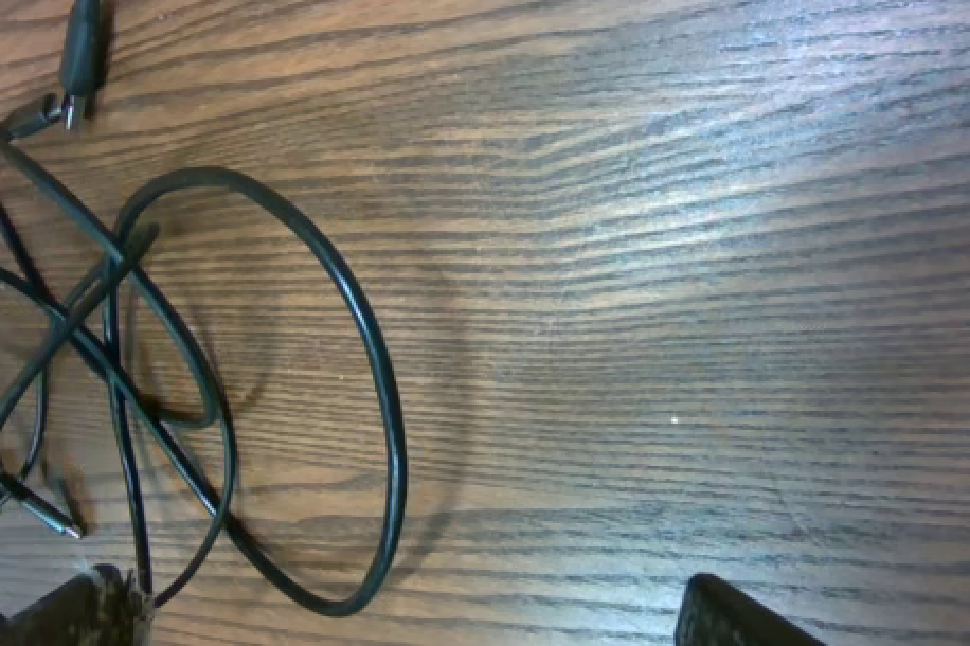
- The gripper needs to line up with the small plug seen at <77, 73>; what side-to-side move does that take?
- left by 11.4 cm
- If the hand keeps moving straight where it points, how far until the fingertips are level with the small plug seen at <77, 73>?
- 17.2 cm
